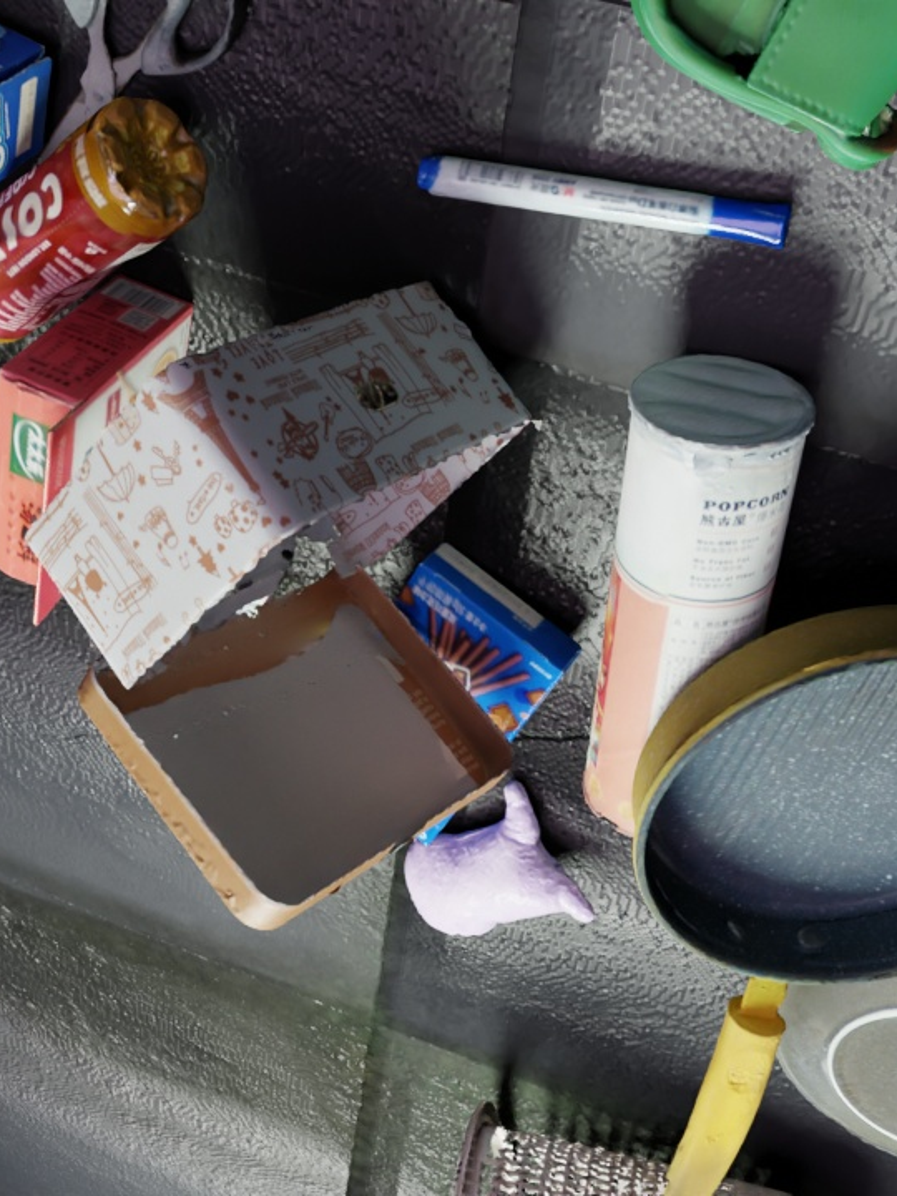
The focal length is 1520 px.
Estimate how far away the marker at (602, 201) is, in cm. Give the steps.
Opposite edges: (416, 173), (787, 227)
Physical span across the view ≈ 14.5 cm
Apparent span = √((787 - 416)² + (227 - 173)²) = 375 px
Distance = focal length × physical span / apparent span = 1520 × 14.5 / 375 = 58.8 cm
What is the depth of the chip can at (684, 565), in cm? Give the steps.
Opposite edges: (687, 356), (630, 834)
Physical span across the view ≈ 20.6 cm
Apparent span = √((687 - 630)² + (834 - 356)²) = 481 px
Distance = focal length × physical span / apparent span = 1520 × 20.6 / 481 = 65.1 cm
